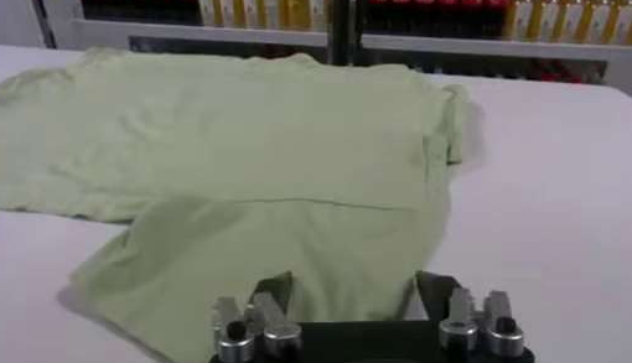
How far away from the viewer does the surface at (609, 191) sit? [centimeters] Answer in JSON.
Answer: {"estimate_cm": 33.5}
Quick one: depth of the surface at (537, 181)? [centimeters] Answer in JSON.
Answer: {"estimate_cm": 35.1}
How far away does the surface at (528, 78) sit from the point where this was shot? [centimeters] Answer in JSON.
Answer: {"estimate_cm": 137.6}
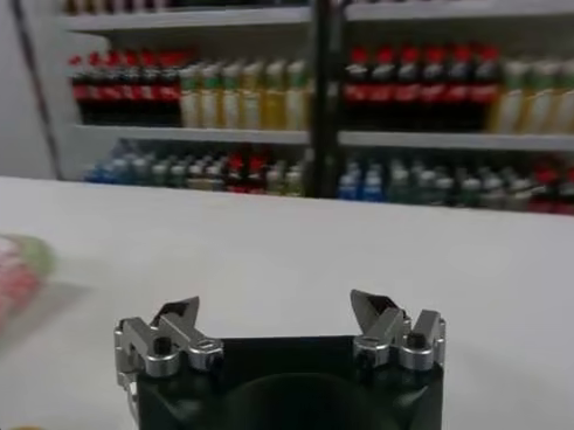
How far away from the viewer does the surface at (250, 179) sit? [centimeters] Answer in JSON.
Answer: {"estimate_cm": 136.1}
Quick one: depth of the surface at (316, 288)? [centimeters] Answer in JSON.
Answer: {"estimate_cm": 39.1}
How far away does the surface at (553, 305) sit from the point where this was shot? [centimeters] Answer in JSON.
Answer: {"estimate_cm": 36.9}
